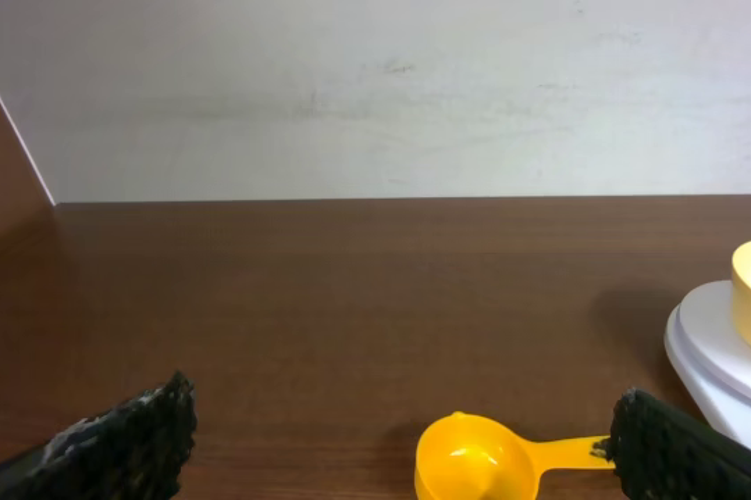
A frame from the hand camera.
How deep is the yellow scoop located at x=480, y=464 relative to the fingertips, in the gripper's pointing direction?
10.7 centimeters
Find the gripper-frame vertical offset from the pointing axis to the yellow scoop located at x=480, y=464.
down by 15.2 centimeters
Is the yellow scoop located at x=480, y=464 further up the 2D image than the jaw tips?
no
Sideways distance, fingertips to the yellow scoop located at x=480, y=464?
right by 4.0 centimeters
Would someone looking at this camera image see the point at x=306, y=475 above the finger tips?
no
